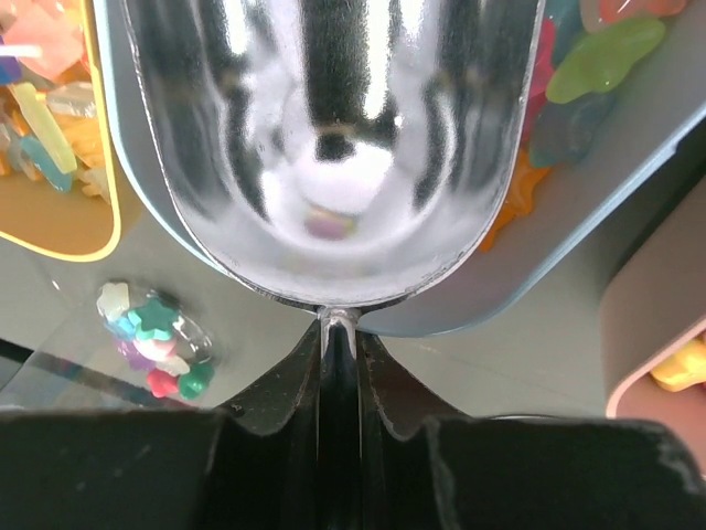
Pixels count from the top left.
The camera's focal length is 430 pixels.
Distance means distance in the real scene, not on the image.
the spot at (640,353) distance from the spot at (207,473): 4.6 inches
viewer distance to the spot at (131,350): 9.3 inches
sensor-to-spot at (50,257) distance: 9.3 inches
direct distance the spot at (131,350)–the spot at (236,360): 2.3 inches
